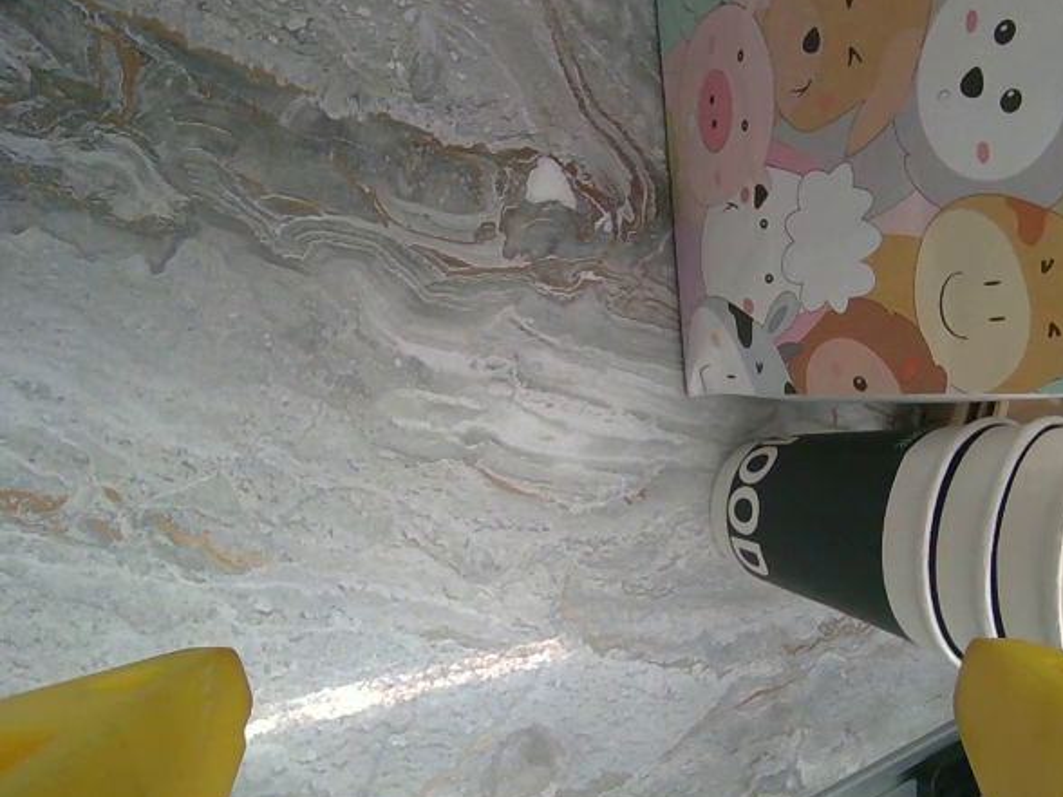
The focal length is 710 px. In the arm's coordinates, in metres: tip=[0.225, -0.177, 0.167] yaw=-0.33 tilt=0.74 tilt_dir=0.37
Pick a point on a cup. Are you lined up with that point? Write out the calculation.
Cup: at (966, 510)
Spot straight below the gripper: (313, 530)
Gap right in the picture ≈ 0.160 m
Gap up in the picture ≈ 0.007 m
Picture right, in the arm's axes = (cos(yaw), sin(yaw)) = (cos(-0.33), sin(-0.33)) = (0.946, -0.324)
Picture up, in the arm's axes = (-sin(yaw), cos(yaw)) = (0.324, 0.946)
Move = gap right × picture right + gap up × picture up = 0.160 × (0.946, -0.324) + 0.007 × (0.324, 0.946) = (0.154, -0.045) m
New position = tip + move = (0.225, -0.177) + (0.154, -0.045) = (0.379, -0.222) m
Length of the move = √(0.154² + (-0.045)²) = 0.160 m
Lined up (within 0.02 m)? 0.160 ≥ 0.02, so no
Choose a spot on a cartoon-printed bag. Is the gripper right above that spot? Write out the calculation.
Cartoon-printed bag: at (913, 163)
Spot straight below the gripper: (313, 530)
Gap right in the picture ≈ 0.134 m
Gap up in the picture ≈ 0.106 m
Picture right, in the arm's axes = (cos(yaw), sin(yaw)) = (cos(-0.33), sin(-0.33)) = (0.946, -0.324)
Picture up, in the arm's axes = (-sin(yaw), cos(yaw)) = (0.324, 0.946)
Move = gap right × picture right + gap up × picture up = 0.134 × (0.946, -0.324) + 0.106 × (0.324, 0.946) = (0.161, 0.057) m
New position = tip + move = (0.225, -0.177) + (0.161, 0.057) = (0.386, -0.120) m
Length of the move = √(0.161² + 0.057²) = 0.171 m
Lined up (within 0.02 m)? 0.171 ≥ 0.02, so no
